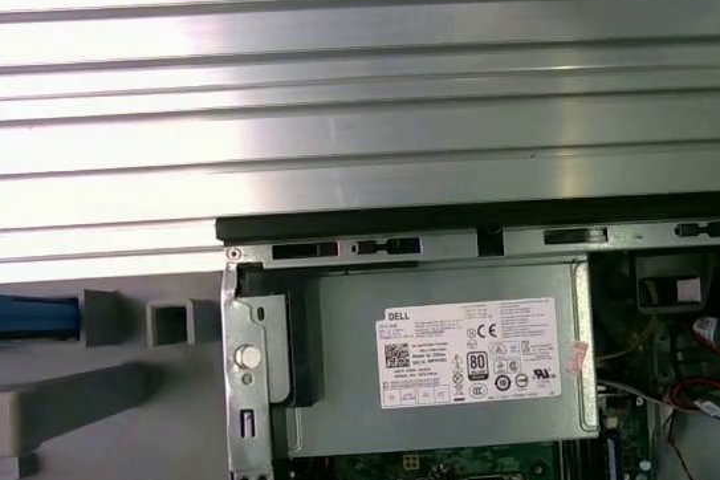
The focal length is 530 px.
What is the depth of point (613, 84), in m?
0.388
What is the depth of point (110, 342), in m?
0.358
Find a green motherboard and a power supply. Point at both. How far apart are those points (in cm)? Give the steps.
Green motherboard: at (373, 475), depth ≈ 36.0 cm
Power supply: at (432, 366), depth ≈ 22.4 cm
Offset across the image ≈ 9.8 cm
Depth offset = 36.0 - 22.4 = 13.6 cm
Total distance = √(offset across the image² + depth offset²) = √(9.8² + 13.6²) = 16.8 cm
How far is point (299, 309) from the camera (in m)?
0.214
